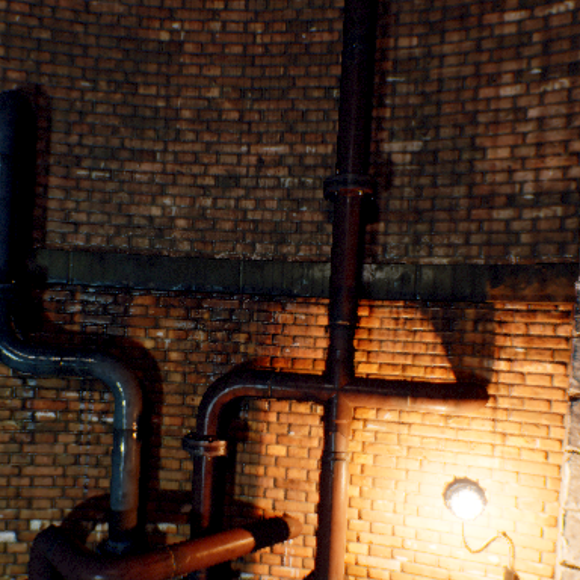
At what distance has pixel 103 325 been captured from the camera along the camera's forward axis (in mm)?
3958

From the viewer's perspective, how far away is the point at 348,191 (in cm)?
360

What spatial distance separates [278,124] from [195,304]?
1644mm

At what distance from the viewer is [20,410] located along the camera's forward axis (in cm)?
377

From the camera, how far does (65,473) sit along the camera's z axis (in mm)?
3803

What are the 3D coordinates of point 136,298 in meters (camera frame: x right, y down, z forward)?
(-1.30, 0.09, 4.01)

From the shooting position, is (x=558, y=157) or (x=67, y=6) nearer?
(x=558, y=157)

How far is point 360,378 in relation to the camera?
356cm

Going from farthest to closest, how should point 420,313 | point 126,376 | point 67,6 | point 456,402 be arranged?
point 67,6, point 420,313, point 126,376, point 456,402

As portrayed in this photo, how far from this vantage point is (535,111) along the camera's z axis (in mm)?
3820

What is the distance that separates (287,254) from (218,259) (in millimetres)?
576

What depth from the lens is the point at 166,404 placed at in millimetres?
3952

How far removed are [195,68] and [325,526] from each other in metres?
3.82

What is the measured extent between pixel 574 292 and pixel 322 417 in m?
2.01

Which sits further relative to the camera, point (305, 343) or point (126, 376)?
point (305, 343)

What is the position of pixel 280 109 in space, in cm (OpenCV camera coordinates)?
(-10, -147, 420)

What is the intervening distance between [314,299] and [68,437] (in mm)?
2358

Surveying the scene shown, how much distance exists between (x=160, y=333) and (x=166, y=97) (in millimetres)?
1983

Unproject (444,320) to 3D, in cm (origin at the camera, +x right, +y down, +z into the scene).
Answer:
(118, 26, 381)

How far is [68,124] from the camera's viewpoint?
4.07 meters

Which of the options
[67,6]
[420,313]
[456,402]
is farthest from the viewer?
[67,6]

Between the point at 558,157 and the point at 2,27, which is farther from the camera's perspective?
the point at 2,27

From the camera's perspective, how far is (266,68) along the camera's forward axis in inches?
167
